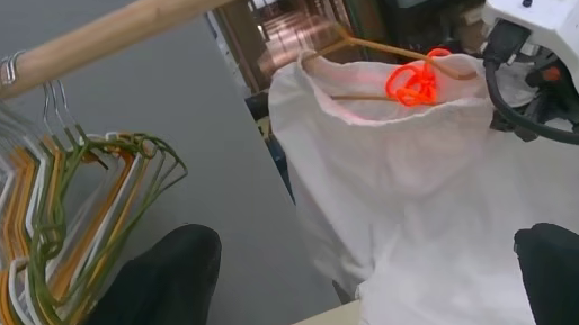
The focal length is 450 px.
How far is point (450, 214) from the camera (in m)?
0.422
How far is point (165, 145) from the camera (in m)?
0.549
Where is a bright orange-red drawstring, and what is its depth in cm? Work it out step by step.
Location: (418, 90)
Edge pixels: (411, 63), (411, 106)
Apparent size = 106 − 63 = 43 px
Physical size ≈ 3.7 cm
Distance from the camera = focal length × physical size ÷ apparent size = 450 × 3.7 ÷ 43 = 38.7 cm
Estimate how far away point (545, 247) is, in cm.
8.9
